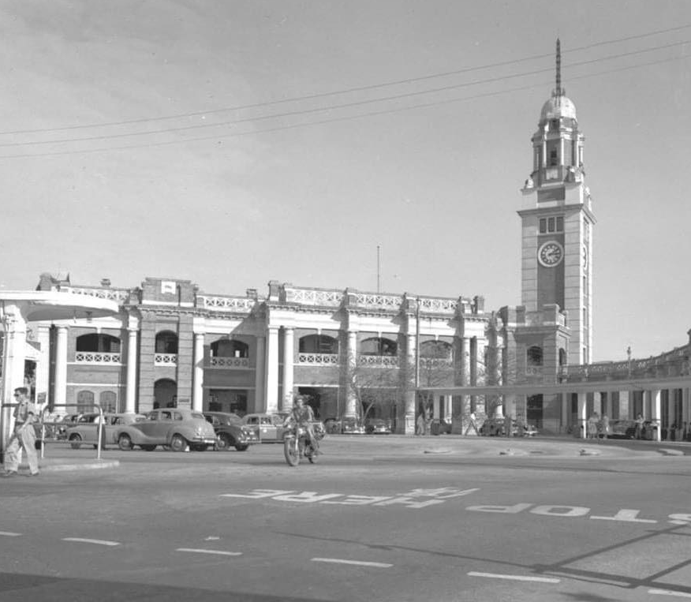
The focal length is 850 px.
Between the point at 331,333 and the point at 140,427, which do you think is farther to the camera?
the point at 331,333

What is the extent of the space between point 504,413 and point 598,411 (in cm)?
2215

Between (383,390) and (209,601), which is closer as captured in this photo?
(209,601)

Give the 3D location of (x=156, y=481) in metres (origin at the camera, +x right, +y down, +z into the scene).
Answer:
(-3.46, 3.31, 15.59)

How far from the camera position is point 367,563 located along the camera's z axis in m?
7.61

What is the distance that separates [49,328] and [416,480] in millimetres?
41550

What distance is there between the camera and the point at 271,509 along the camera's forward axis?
11.4 meters

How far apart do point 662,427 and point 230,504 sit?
5044cm

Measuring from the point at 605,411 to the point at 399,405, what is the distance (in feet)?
89.1

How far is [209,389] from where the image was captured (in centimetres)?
5677

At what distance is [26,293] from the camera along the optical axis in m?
17.8

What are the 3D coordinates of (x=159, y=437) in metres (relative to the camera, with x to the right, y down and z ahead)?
(-6.48, 4.77, 29.72)

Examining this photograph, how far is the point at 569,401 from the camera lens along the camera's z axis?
7014 centimetres

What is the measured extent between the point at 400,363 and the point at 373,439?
18.5 metres

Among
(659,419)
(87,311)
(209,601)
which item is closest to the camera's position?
(209,601)

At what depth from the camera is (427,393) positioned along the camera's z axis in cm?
5632

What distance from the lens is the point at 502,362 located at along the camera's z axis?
6436cm

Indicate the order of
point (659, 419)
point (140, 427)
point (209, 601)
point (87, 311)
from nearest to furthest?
point (209, 601), point (87, 311), point (140, 427), point (659, 419)

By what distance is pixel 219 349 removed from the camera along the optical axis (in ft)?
190

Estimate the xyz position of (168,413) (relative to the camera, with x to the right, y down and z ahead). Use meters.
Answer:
(-6.27, 3.98, 30.20)

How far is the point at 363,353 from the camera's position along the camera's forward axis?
194 feet

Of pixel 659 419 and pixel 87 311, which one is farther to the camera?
pixel 659 419

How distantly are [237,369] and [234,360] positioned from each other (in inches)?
23.7
